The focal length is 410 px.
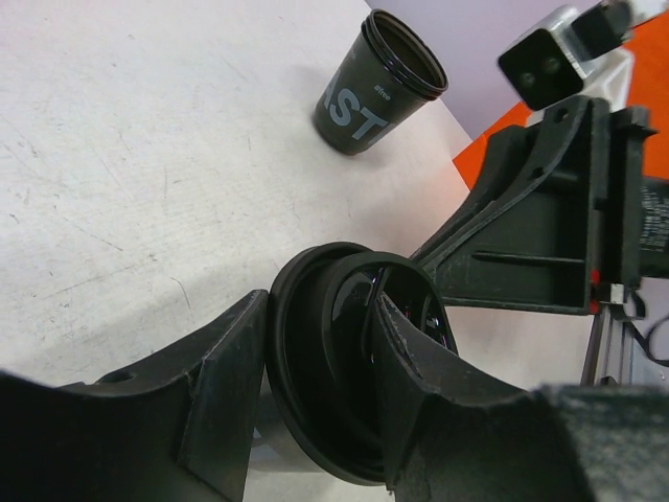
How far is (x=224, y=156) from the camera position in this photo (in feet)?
0.961

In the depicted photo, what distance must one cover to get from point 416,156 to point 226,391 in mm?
443

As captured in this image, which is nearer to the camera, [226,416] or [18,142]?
[226,416]

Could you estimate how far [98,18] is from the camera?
28.4 cm

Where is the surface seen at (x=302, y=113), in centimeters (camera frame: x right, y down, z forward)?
(-2.8, -13.3, 38.5)

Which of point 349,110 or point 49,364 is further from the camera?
point 349,110

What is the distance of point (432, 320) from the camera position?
169 mm

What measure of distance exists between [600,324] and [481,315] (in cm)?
30.6

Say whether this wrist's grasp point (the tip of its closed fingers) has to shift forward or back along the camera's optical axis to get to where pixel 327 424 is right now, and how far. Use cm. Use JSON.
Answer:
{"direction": "back", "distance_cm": 2.0}

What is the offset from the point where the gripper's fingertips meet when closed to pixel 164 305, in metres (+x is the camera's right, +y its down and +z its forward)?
(-0.082, 0.009, 0.064)

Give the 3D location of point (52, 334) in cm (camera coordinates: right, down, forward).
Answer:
(-12.2, 3.4, 17.7)

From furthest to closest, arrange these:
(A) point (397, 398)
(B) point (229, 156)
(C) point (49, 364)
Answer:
(B) point (229, 156), (C) point (49, 364), (A) point (397, 398)

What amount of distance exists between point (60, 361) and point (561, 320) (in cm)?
53.1

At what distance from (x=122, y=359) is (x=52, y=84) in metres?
0.169

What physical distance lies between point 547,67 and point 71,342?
0.273 m

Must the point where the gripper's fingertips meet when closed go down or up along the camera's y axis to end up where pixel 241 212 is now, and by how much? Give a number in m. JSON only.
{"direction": "up", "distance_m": 0.046}

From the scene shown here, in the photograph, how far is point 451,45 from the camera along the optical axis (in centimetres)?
68.9

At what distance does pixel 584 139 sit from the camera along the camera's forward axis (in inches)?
7.21

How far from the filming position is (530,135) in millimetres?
219

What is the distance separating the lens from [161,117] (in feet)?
0.904

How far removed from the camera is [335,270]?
141 mm

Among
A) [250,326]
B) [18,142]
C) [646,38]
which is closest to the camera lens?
[250,326]

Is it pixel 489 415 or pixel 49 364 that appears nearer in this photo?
pixel 489 415

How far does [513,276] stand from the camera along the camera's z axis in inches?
7.27

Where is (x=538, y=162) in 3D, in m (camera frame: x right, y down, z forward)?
(0.093, -0.042, 0.185)

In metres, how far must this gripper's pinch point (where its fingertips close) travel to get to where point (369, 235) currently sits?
0.209

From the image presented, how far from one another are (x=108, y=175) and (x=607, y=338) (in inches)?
25.39
